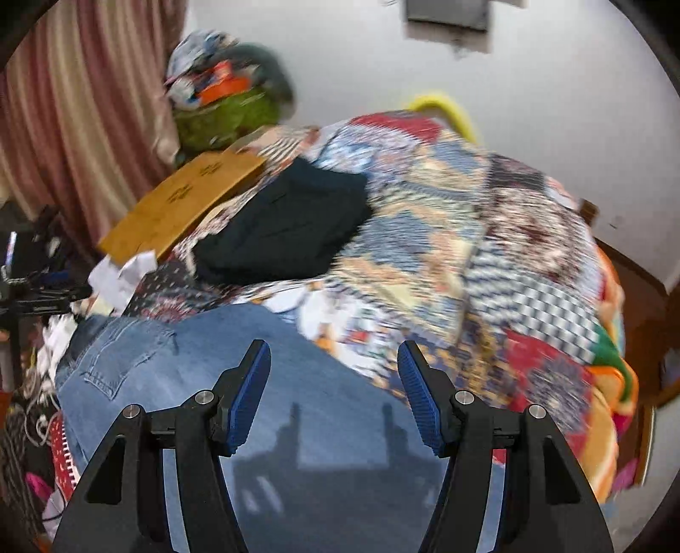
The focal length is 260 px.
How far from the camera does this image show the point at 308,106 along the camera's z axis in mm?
1365

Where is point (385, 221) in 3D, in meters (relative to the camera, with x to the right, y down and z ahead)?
(0.078, -0.089, 0.373)

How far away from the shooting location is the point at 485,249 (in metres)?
0.324

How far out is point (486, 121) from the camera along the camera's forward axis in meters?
0.977

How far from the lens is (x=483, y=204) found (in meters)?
0.429

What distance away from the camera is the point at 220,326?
23.2 cm

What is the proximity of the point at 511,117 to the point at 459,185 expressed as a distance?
98.8 cm

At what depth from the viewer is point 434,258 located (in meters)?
0.301

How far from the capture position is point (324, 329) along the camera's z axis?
25.0 centimetres

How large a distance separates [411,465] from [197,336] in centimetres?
22.1

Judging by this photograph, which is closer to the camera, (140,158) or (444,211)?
(444,211)

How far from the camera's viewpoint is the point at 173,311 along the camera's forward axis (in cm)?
36.2

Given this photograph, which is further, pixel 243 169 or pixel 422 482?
pixel 243 169

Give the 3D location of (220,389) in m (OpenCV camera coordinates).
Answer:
(-0.037, 0.036, 0.076)

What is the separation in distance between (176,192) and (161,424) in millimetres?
779

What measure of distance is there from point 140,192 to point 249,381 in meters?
1.721

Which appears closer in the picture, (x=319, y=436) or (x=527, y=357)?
(x=319, y=436)
